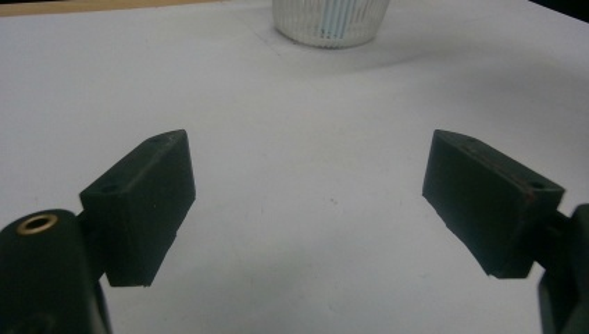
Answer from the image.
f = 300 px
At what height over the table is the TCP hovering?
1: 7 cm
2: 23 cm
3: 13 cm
1
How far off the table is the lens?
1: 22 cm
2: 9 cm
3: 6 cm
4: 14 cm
4
